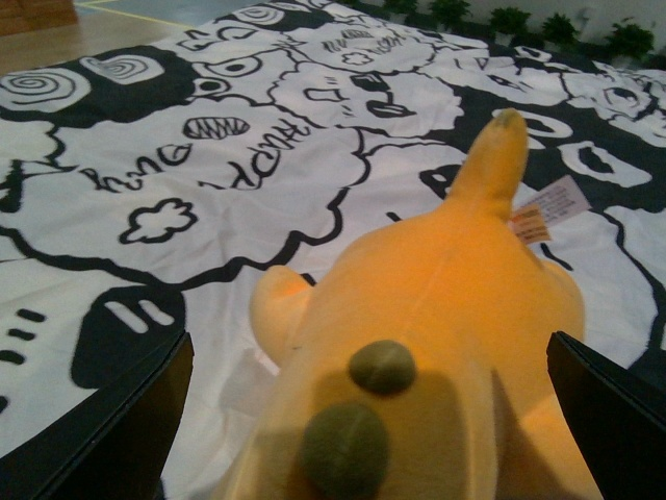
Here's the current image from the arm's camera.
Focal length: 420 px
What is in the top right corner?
Green leafy plants
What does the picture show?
An orange plush toy with dark green spots lies between two dark gripper fingers on a black-and-white cartoon-print cloth, with green plants in the background.
Find the real distance, not the image one, between the point at <24, 173> and the white tag at <548, 208>. Measure in meters. Number only.
0.441
Tell me how far it is between the point at <62, 242> and the point at <359, 302>. Measure in meters. Number only.
0.276
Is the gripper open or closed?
The gripper is open.
